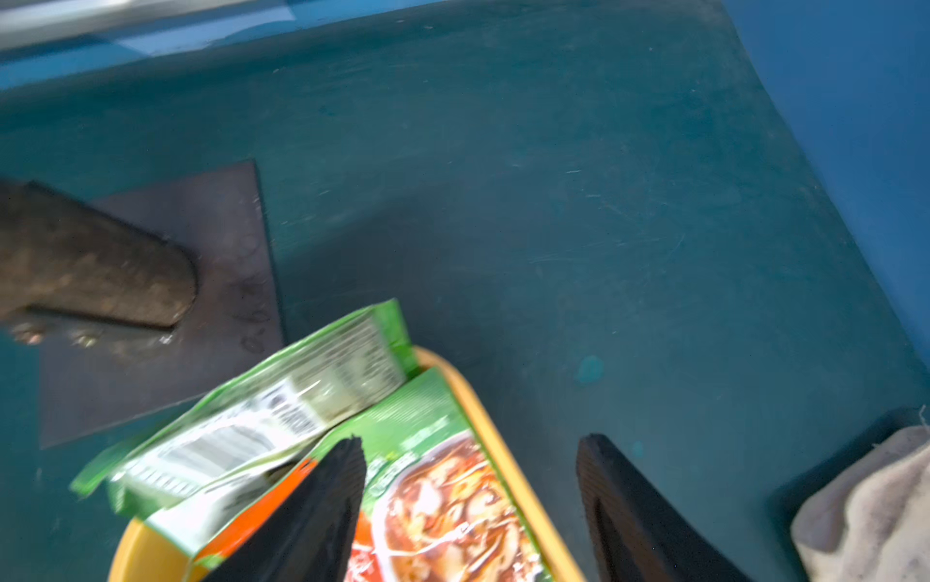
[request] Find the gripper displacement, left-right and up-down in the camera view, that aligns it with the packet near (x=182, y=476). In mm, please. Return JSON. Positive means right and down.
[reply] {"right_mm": -113, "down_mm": 37}
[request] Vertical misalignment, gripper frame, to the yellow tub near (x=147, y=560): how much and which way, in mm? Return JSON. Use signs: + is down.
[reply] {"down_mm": 71}
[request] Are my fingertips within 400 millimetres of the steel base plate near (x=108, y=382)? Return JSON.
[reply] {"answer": true}
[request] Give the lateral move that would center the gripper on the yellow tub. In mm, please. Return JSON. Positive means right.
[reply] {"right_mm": -132}
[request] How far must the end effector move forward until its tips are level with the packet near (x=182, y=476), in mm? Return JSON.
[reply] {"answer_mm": 18}
